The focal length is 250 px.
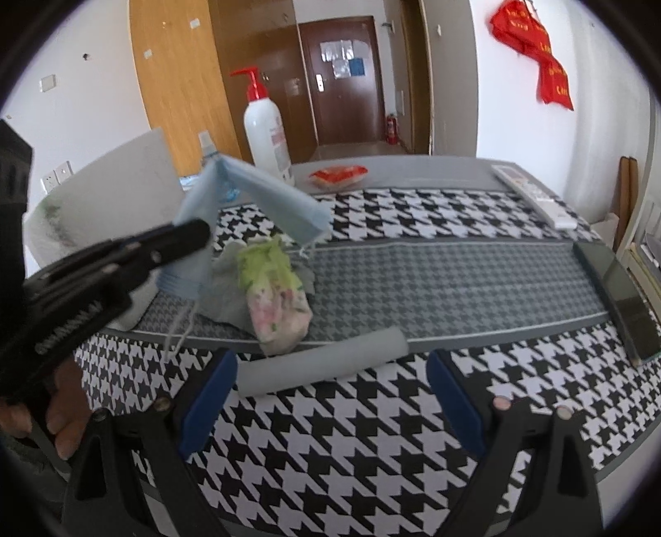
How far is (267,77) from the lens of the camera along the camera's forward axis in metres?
1.452

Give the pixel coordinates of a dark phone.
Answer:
(619,297)

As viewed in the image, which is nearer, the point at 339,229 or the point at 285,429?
the point at 285,429

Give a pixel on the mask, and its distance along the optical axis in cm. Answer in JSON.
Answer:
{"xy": [264, 194], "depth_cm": 14.6}

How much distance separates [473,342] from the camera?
145 mm

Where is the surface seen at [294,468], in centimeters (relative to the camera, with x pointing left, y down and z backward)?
(1.9, 9.9, -10.6)

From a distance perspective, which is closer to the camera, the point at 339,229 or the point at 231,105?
the point at 339,229

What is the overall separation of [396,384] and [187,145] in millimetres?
1624

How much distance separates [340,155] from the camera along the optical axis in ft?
9.445

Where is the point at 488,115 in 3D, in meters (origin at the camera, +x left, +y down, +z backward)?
(-0.758, -0.797, -0.841)

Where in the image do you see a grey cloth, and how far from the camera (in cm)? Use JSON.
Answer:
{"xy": [231, 297], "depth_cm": 20.0}

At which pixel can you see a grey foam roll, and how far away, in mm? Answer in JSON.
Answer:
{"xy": [322, 365], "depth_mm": 140}

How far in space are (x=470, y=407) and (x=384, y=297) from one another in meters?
0.123

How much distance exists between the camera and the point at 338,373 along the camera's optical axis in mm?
141

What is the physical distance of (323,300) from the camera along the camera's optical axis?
0.628ft

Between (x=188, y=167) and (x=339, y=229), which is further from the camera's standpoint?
(x=188, y=167)

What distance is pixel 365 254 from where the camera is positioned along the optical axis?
0.226 meters

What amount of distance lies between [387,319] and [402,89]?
315.7cm

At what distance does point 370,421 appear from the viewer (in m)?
0.122

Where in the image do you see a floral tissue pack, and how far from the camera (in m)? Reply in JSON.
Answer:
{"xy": [277, 301], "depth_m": 0.151}

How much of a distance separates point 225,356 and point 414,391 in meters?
0.103

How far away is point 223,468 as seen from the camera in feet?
0.348
